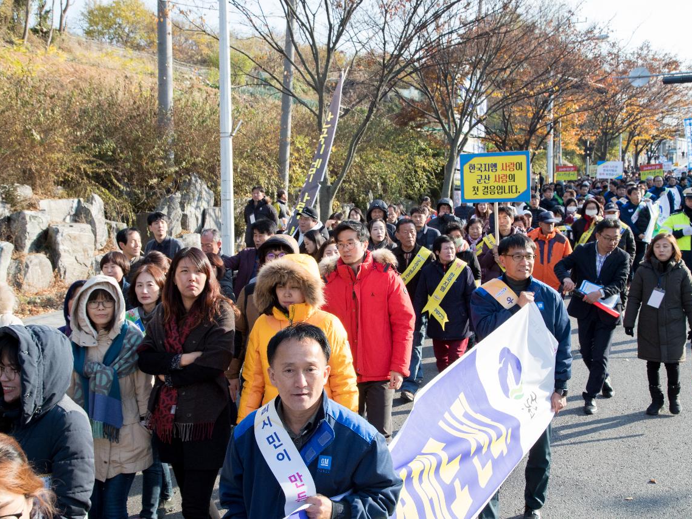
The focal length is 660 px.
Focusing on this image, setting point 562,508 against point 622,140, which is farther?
point 622,140

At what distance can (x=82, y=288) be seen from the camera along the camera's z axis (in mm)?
3837

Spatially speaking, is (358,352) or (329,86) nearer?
(358,352)

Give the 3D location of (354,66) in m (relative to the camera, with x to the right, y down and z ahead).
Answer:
(0.22, -5.04, 17.37)

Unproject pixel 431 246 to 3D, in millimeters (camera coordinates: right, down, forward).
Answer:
(1246, -187, 9760)

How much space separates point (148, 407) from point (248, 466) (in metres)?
1.72

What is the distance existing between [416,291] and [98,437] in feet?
14.3

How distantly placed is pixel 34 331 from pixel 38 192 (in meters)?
11.0

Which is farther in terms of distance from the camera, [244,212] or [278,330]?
[244,212]

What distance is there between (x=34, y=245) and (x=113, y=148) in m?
4.49

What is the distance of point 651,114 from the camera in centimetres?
4021

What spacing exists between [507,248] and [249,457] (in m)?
2.91

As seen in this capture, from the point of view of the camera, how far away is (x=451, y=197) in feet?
86.9

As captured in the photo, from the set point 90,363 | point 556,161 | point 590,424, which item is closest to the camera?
point 90,363

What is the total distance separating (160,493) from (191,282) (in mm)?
1700

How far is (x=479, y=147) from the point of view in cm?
4059

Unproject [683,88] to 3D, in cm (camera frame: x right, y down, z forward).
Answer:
(1945, -987, 3883)

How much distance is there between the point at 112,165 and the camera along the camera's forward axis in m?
15.0

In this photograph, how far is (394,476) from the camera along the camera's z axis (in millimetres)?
2456

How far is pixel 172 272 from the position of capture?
163 inches

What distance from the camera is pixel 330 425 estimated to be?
95.2 inches

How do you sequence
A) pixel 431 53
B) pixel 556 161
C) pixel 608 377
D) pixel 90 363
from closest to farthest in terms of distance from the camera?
pixel 90 363, pixel 608 377, pixel 431 53, pixel 556 161

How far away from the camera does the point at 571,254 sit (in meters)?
7.58
